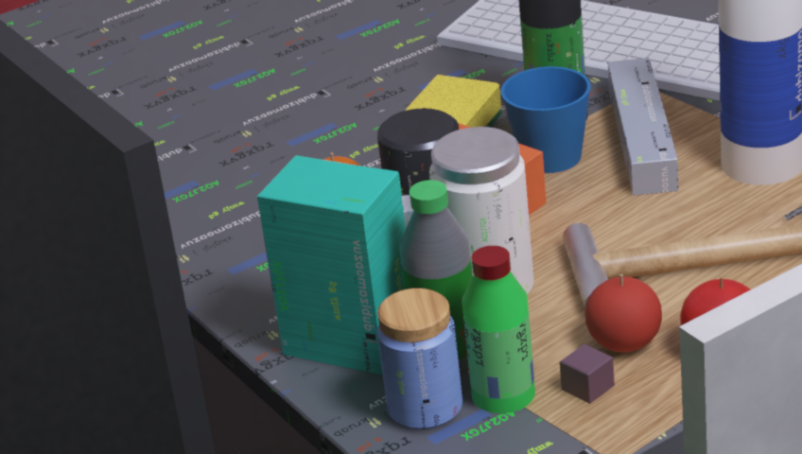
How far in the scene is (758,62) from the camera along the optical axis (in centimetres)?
179.1

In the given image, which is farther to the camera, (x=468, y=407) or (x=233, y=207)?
(x=233, y=207)

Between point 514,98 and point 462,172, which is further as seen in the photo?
point 514,98

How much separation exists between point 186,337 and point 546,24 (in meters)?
0.773

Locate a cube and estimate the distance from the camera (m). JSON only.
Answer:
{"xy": [586, 374], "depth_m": 1.595}

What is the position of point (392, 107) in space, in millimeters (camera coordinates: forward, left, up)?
(2059, 8, 123)

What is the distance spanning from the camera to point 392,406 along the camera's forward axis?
5.261 ft

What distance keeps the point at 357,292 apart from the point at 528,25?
41.6 cm

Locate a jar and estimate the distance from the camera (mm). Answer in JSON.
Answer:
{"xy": [419, 358], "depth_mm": 1562}

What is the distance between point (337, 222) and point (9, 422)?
0.322 meters

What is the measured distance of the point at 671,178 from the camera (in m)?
1.857

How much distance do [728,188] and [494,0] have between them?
0.452 m

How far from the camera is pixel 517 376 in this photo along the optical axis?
5.236ft

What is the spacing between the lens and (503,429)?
62.81 inches

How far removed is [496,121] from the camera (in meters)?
2.012

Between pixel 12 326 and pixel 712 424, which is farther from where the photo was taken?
pixel 12 326

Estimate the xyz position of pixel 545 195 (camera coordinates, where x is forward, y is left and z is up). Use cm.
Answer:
(186.5, -13.4, 3.0)

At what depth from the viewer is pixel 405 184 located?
5.871ft

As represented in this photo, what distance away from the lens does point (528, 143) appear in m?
1.899
